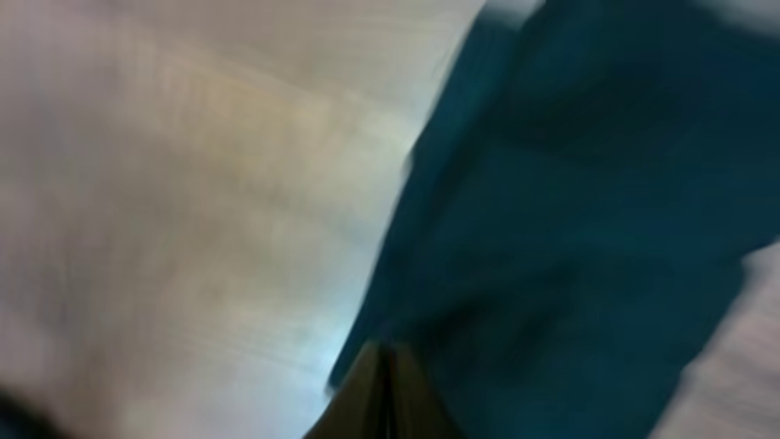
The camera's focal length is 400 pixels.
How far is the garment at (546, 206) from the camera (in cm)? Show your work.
True span ≈ 18.8 cm
Edge pixels: (412, 154), (741, 281)
Apparent span = sqrt((741 - 412)^2 + (281 - 154)^2) = 353 px
Depth = focal length * true span / apparent span = 400 * 18.8 / 353 = 21.3 cm
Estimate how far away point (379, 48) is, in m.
0.240
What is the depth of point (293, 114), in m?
0.261
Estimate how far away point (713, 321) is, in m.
0.210
